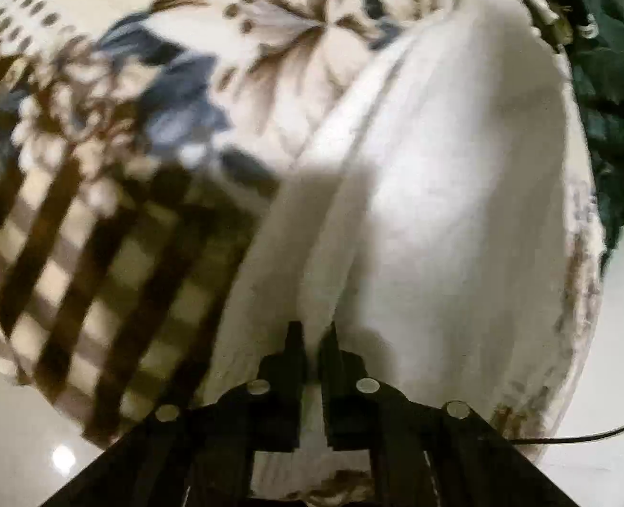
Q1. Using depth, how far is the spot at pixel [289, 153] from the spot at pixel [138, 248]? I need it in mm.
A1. My estimate is 67mm.

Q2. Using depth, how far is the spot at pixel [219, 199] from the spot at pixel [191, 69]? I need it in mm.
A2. My estimate is 55mm.

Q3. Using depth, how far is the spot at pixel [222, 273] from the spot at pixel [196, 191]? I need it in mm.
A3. My estimate is 31mm.

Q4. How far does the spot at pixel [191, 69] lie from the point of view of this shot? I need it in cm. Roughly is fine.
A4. The camera is 9cm from the spot at pixel [191, 69].

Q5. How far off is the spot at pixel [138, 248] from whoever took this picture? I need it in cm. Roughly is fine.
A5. About 9cm from the camera.

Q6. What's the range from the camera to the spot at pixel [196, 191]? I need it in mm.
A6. The depth is 96mm.

